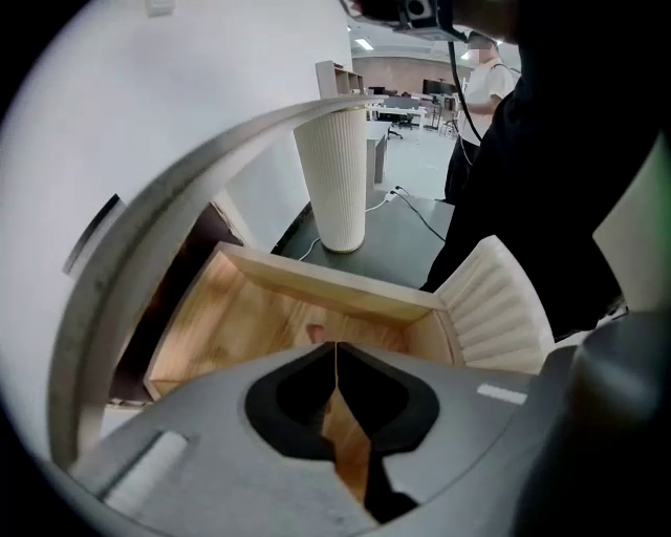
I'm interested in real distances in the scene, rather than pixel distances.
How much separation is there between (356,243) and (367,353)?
879mm

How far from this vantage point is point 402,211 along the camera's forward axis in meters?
1.081

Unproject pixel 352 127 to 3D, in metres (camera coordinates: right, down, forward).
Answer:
(0.060, -0.461, 0.426)

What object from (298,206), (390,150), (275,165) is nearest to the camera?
(275,165)

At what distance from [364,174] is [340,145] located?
196 millimetres

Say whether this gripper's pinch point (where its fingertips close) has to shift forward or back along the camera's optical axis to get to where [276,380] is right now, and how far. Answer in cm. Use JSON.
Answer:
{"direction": "back", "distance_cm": 5.4}

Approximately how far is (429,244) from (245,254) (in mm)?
1008

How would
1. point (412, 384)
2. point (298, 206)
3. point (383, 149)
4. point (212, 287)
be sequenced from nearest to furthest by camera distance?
point (412, 384), point (212, 287), point (298, 206), point (383, 149)

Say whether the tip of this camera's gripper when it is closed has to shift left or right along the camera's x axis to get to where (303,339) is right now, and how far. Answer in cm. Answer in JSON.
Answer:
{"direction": "left", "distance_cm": 5.1}

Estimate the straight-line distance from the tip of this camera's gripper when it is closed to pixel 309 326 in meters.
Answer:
0.117

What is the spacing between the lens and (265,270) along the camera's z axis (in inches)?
6.94

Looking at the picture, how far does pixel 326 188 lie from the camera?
61.2 cm

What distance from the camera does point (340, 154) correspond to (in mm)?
496

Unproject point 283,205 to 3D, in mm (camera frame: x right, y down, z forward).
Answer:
(-295, -349, 854)

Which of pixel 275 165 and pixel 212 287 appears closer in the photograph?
pixel 212 287

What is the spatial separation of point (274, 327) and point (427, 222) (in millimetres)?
1134

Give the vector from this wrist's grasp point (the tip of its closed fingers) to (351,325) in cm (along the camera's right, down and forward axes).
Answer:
(1.6, 3.0, 10.1)

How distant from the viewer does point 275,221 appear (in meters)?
0.852

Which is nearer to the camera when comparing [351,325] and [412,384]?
[412,384]

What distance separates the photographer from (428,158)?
7.682 ft

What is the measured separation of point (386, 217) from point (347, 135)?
27.87 inches

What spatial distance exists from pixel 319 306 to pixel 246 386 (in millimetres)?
179

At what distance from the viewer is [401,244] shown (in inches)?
36.52

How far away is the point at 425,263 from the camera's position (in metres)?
0.837

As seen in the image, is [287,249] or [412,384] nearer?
[412,384]

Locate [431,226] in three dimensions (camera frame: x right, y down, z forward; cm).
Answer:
(66.1, -27.2, 96.9)

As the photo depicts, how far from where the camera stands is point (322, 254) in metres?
0.975
